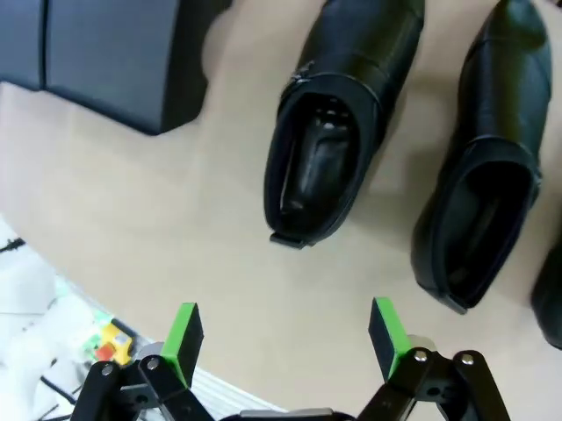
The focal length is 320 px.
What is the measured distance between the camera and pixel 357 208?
29.5cm

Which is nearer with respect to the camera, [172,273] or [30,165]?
[172,273]

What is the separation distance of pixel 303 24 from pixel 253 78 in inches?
2.83

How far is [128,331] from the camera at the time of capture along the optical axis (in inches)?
26.37

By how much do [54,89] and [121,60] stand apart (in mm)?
142

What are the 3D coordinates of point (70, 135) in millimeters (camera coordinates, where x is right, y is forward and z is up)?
(-310, 388, 120)

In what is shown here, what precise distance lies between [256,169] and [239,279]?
0.129 meters

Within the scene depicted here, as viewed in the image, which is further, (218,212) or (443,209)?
(218,212)

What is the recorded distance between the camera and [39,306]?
0.773 metres

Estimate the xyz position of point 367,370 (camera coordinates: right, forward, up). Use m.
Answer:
(0.104, 0.344, -0.185)

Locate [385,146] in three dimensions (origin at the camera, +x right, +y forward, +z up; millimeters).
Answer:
(94, 270, 62)

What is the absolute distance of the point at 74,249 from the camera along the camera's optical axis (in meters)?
0.455

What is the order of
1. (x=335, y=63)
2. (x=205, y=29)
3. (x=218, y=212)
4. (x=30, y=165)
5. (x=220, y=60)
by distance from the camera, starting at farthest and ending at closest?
1. (x=30, y=165)
2. (x=218, y=212)
3. (x=220, y=60)
4. (x=205, y=29)
5. (x=335, y=63)

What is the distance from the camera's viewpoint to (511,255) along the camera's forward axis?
10.10 inches

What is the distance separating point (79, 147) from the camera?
38.7 centimetres

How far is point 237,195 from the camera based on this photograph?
329 mm

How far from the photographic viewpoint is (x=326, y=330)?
344 millimetres

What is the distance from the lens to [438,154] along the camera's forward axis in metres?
0.256

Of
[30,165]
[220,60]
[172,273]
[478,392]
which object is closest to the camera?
[478,392]

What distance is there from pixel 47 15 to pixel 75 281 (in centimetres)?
43.5

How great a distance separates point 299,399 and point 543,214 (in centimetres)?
37.9

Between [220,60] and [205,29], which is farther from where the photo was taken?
[220,60]

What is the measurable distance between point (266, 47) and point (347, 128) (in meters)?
0.128
